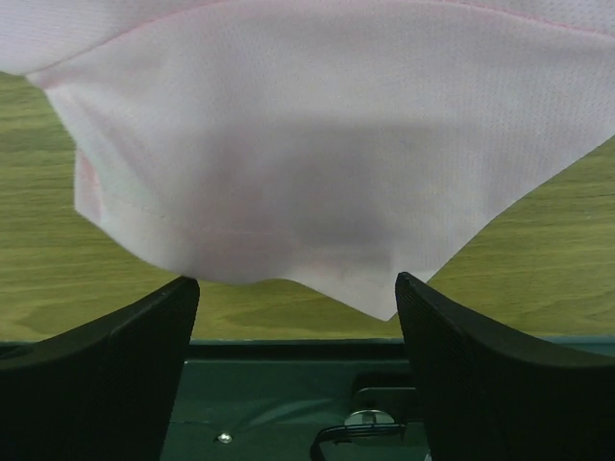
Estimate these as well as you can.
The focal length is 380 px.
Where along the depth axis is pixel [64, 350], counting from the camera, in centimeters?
I'd say 7.7cm.

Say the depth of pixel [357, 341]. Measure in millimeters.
I'd estimate 192mm.

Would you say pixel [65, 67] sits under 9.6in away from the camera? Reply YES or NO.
YES

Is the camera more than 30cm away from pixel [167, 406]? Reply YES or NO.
NO

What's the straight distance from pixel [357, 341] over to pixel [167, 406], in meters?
Around 0.101m.

